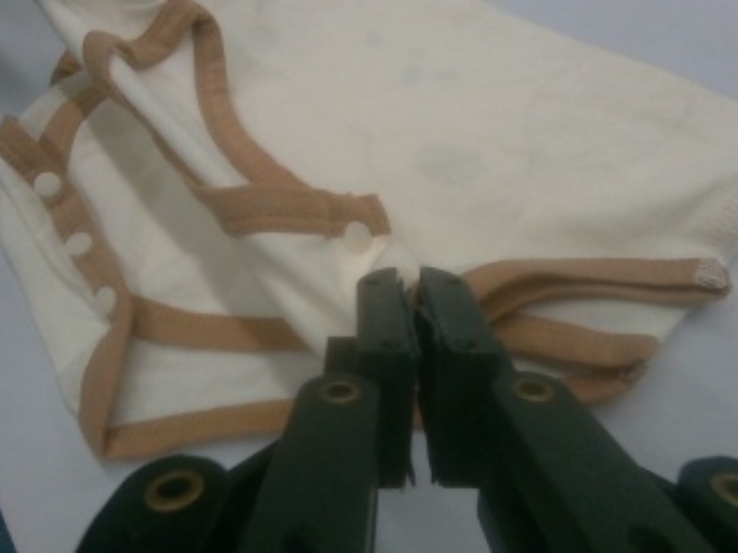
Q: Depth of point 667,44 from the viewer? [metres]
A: 0.212 metres
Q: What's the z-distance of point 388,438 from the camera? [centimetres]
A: 7.5 centimetres
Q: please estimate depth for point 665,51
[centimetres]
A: 20.9 centimetres
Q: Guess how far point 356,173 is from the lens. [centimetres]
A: 18.2 centimetres
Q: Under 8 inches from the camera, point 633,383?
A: yep
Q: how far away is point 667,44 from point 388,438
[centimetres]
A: 22.1 centimetres
